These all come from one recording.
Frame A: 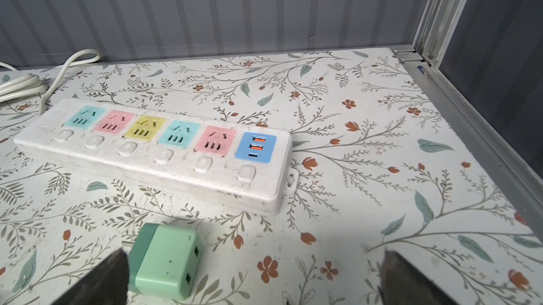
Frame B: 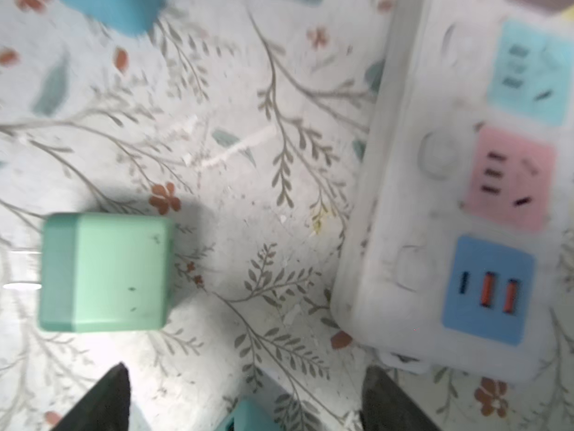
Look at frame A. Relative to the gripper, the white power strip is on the left.
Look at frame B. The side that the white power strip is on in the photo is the right.
